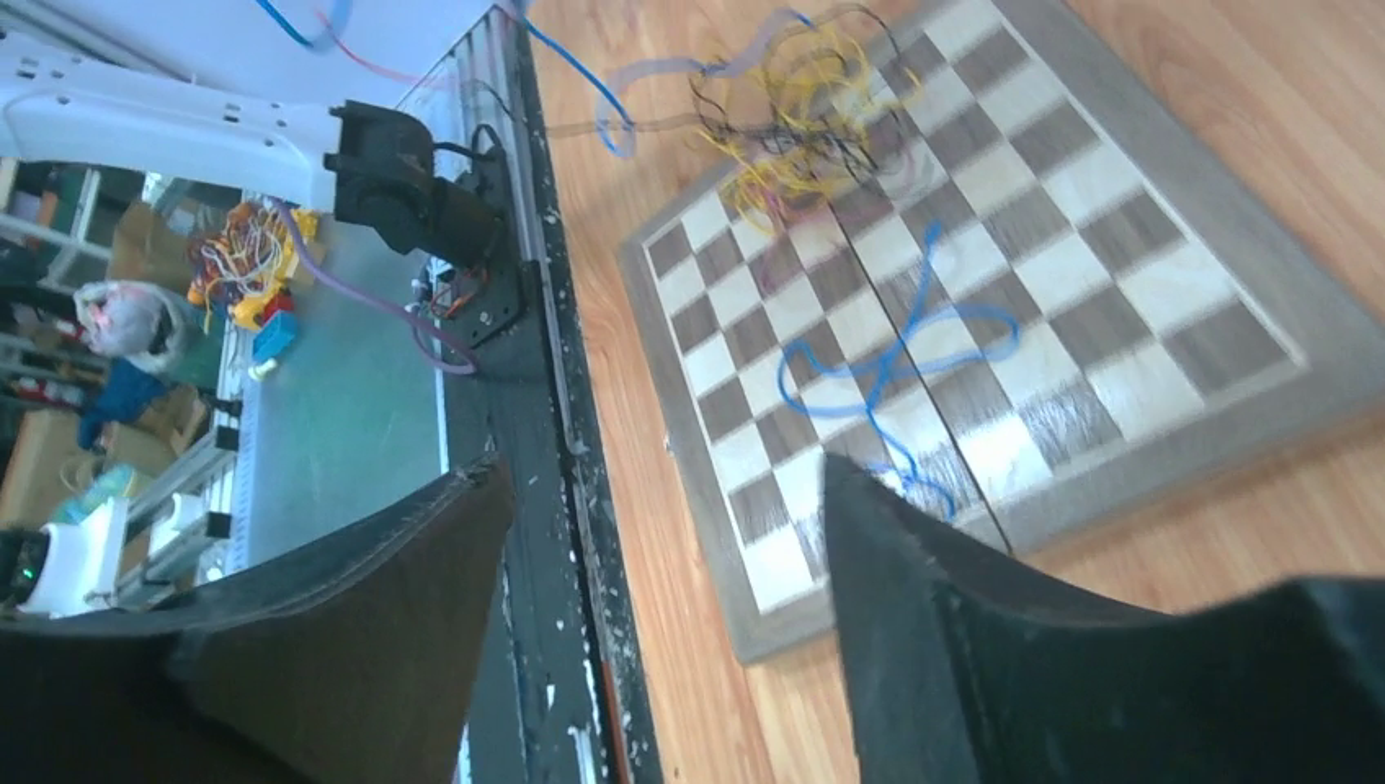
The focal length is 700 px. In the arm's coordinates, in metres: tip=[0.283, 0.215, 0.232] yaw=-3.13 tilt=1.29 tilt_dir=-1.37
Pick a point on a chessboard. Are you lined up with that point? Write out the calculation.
Chessboard: pixel (1199, 347)
Where the gripper would land if lowered vertically: (936, 562)
Offset right in the picture: about 0.112 m
Offset up in the picture: about 0.072 m
Picture right, in the arm's axes = (cos(yaw), sin(yaw)) = (cos(-3.13), sin(-3.13)) = (-1.000, -0.012)
Picture up, in the arm's axes = (-sin(yaw), cos(yaw)) = (0.012, -1.000)
Move = offset right * picture right + offset up * picture up = 0.112 * (-1.000, -0.012) + 0.072 * (0.012, -1.000) = (-0.111, -0.073) m
Goal = tip + move = (0.283, 0.215) + (-0.111, -0.073) = (0.172, 0.142) m
Length of the move = sqrt((-0.111)^2 + (-0.073)^2) = 0.133 m
Lined up (within 0.02 m)? 0.133 >= 0.02, so no
